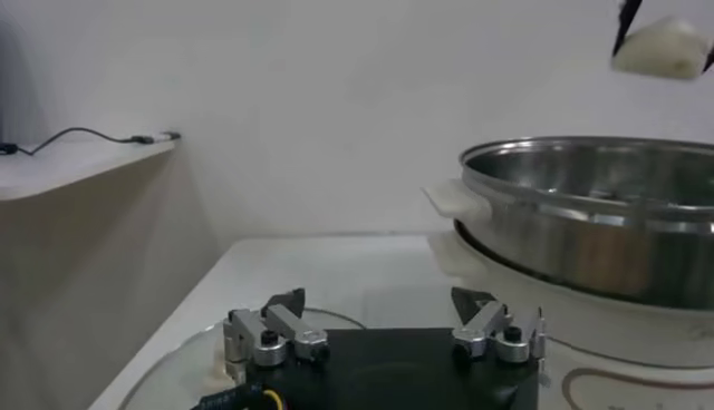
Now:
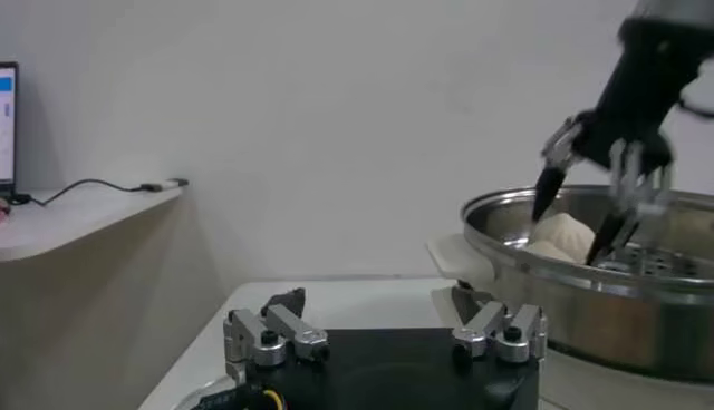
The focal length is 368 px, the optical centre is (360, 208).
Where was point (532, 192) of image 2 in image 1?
[531, 143]
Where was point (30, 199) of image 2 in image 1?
[17, 149]
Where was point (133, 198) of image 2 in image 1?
[123, 150]
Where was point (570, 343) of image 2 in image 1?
[563, 276]
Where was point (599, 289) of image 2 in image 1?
[596, 220]
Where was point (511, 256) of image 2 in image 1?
[510, 194]
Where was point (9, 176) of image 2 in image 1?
out of view
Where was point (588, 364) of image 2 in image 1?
[579, 295]
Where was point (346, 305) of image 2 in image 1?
[341, 259]
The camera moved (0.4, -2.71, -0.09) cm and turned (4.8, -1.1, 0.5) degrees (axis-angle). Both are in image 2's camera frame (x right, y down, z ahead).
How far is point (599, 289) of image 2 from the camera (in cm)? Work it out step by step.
Match in image 1: (596, 220)
Lens distortion: small
With the camera's turn undone = (596, 220) rotated by (-4.8, 1.1, -0.5) degrees = (608, 249)
Parallax in y = 249 - 289 = -40 px
Pixels from centre = 249 - 208 = 41 px
Depth = (focal length * move down - pixels from centre * move ahead) / parallax = (368 * (-2.71) - 41 * (-0.09)) / (-40) = (-997.28 - (-3.69)) / (-40) = -993.59 / (-40) = 24.8 cm
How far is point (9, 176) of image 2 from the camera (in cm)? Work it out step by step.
Match in image 1: out of view, so can't triangulate
Estimated depth ≈ 66.6 cm
